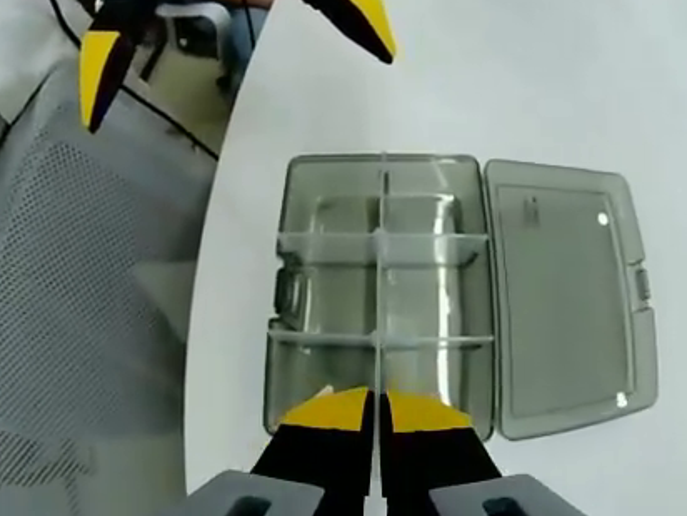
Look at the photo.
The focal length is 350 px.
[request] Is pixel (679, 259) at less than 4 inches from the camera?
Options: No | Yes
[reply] No
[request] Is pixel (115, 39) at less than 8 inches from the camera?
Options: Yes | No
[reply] Yes
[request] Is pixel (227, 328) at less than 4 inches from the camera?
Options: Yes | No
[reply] No
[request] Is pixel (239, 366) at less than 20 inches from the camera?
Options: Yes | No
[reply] Yes
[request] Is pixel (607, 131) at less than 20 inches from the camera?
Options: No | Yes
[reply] Yes
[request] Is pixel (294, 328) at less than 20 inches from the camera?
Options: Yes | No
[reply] Yes
